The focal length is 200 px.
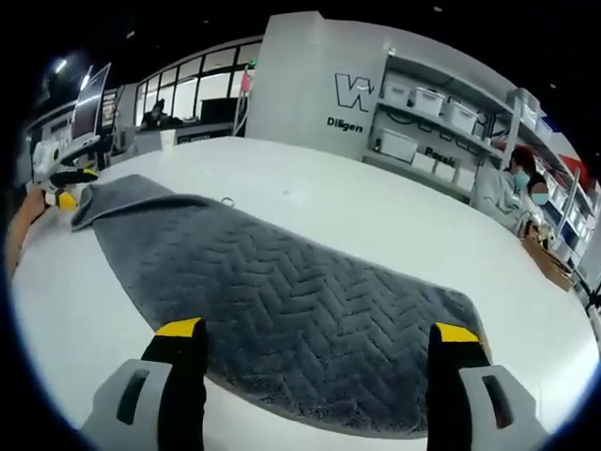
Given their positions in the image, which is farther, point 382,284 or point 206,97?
point 206,97

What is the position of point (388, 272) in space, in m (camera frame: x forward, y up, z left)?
(0.215, -0.045, -0.089)

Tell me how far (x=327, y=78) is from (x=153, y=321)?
2786 mm

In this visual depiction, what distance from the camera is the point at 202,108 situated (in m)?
2.872

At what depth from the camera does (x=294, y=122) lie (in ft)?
7.778

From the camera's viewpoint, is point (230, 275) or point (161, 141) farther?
point (161, 141)

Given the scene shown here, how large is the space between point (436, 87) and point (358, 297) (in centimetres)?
268.7

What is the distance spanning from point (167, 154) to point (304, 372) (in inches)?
31.37

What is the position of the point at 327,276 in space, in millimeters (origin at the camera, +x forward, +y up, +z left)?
(192, -42, -16)

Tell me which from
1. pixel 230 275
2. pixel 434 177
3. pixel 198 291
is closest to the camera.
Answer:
pixel 198 291

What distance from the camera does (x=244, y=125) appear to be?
252.0 cm

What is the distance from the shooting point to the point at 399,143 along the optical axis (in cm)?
178.4

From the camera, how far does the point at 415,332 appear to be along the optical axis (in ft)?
0.476

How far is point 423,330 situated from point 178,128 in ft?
8.701

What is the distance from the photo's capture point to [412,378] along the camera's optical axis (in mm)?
106

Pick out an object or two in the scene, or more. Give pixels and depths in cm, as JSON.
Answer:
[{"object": "towel", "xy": [282, 309], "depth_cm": 15.0}]

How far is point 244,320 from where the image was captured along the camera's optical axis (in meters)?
0.133

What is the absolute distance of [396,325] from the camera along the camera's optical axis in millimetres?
151
